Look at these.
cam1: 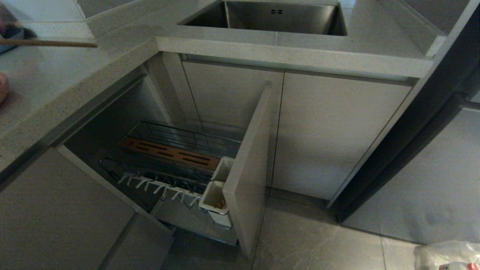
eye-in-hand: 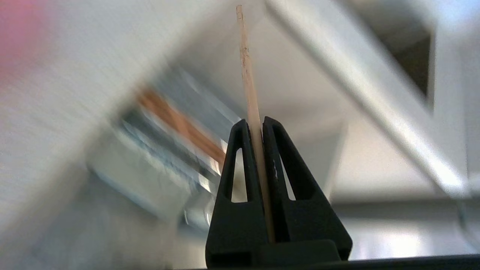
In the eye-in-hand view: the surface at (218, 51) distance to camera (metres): 0.601
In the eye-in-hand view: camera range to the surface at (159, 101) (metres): 0.525
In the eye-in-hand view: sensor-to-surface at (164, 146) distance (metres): 0.542
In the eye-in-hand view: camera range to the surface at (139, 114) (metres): 0.521
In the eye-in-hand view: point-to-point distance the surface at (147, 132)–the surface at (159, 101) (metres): 0.071
